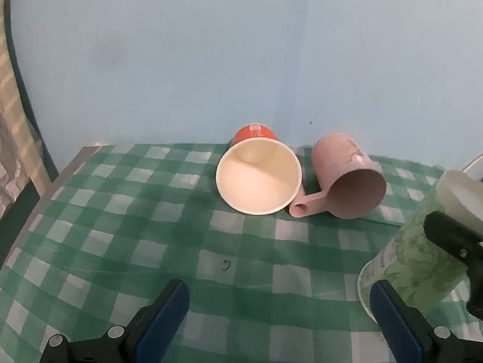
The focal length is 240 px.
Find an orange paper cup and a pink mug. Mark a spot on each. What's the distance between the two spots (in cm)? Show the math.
Orange paper cup: at (258, 180), depth: about 29.5 cm
Pink mug: at (349, 188), depth: about 29.0 cm
Difference in the image plane: about 11.2 cm
Depth difference = 29.5 - 29.0 = 0.5 cm
Distance = sqrt(difference in the image plane^2 + depth difference^2) = sqrt(11.2^2 + 0.5^2) = 11.2 cm
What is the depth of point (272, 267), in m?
0.23
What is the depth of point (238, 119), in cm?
35.3
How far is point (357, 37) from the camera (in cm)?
26.5
